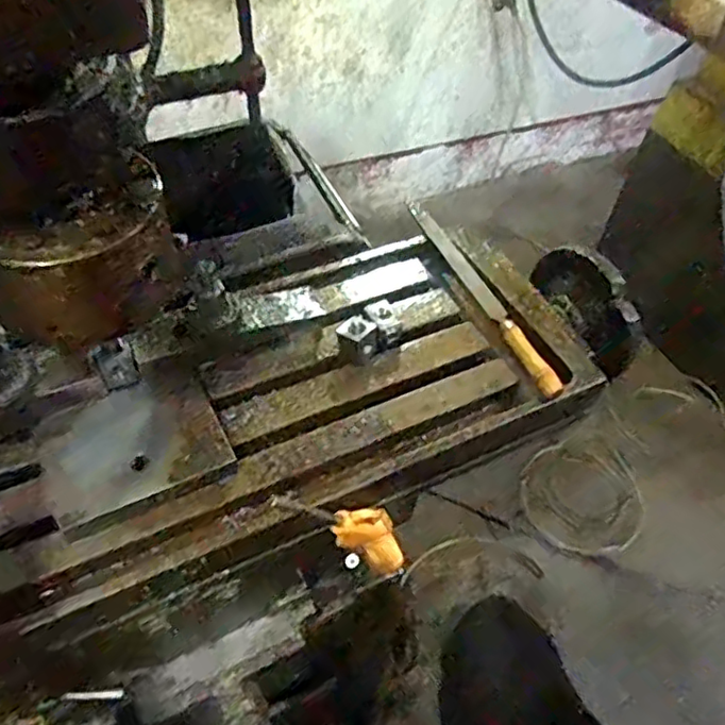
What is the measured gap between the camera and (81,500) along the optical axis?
47.3cm

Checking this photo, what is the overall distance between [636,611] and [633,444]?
381 mm

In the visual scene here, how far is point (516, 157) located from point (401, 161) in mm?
418

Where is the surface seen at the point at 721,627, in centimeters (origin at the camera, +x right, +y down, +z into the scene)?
(67.6, 50.0, 125.7)

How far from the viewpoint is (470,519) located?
1453mm

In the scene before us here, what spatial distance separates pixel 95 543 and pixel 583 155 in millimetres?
2237

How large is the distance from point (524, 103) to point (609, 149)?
0.451 meters

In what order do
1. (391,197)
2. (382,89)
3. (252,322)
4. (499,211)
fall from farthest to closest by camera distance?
(499,211)
(391,197)
(382,89)
(252,322)

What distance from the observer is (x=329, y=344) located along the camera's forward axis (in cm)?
59.7

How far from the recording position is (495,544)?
55.78 inches

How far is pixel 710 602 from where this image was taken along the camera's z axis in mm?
1281

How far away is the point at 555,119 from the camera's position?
2.156 meters

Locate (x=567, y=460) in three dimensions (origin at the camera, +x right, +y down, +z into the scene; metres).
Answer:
(0.458, 0.220, 1.494)

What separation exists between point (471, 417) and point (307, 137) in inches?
57.55

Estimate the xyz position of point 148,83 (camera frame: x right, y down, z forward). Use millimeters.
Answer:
(-118, -154, 369)

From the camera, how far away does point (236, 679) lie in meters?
0.579

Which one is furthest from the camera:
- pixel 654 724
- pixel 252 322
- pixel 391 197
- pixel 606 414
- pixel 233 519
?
pixel 391 197

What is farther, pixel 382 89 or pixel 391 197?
pixel 391 197

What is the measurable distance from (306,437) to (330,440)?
0.063 feet

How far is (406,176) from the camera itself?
6.941 feet

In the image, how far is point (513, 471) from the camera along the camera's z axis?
4.918 feet

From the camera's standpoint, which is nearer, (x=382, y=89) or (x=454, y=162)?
(x=382, y=89)

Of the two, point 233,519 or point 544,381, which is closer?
point 233,519
